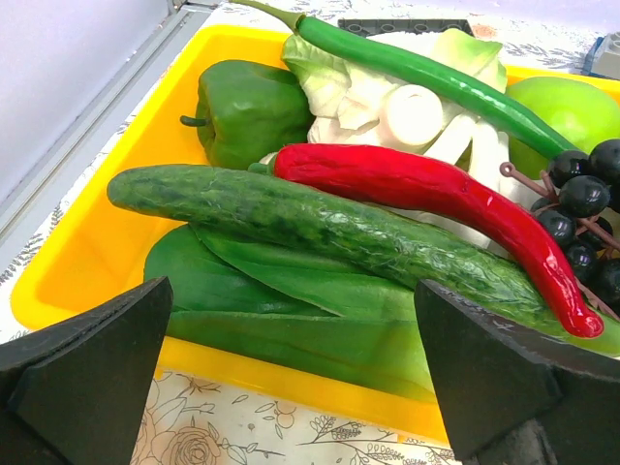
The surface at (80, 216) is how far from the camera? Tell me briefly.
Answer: The camera is separated from the surface at (80, 216) by 204 mm.
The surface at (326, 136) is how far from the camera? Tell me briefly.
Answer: The camera is separated from the surface at (326, 136) by 247 mm.
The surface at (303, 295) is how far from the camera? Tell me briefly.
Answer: The camera is separated from the surface at (303, 295) by 168 mm.
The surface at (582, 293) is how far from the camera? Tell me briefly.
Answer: The camera is separated from the surface at (582, 293) by 178 mm.
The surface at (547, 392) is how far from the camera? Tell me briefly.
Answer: The camera is separated from the surface at (547, 392) by 72 mm.
